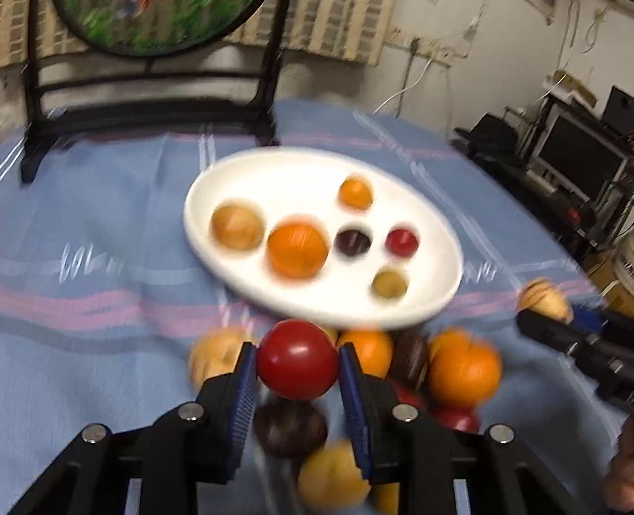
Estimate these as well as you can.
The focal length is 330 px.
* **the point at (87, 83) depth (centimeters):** 30.3
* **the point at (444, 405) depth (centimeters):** 16.8
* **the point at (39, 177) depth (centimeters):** 28.6
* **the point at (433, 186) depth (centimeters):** 45.4
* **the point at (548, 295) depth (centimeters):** 15.5
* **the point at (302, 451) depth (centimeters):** 14.7
